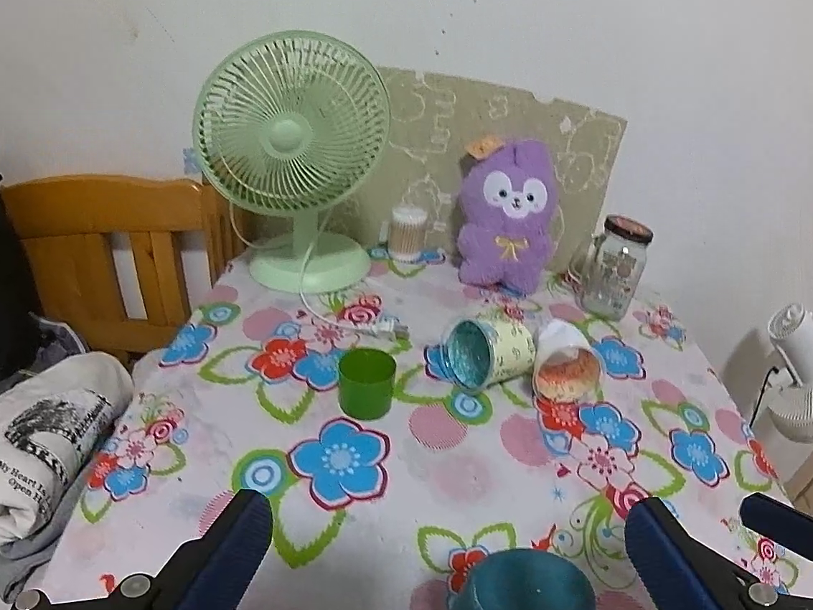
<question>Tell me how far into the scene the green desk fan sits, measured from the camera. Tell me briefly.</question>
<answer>About 0.368 metres from the camera.</answer>
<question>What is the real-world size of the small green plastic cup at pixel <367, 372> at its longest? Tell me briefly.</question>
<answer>0.066 metres or so.</answer>
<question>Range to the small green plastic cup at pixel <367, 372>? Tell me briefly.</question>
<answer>Depth: 0.404 metres.</answer>
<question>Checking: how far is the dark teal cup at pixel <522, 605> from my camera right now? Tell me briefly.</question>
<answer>0.175 metres, roughly.</answer>
